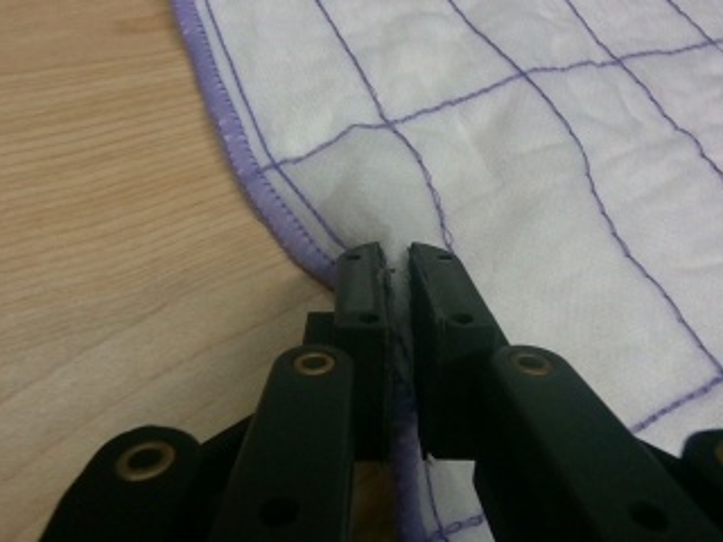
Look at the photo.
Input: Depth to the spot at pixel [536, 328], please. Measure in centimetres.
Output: 11.9 centimetres
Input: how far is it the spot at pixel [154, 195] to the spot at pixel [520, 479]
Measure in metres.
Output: 0.103 metres
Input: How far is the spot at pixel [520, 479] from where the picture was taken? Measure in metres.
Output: 0.061 metres
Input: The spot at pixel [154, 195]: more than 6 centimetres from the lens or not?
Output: Yes
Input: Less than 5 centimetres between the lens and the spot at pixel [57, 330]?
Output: No
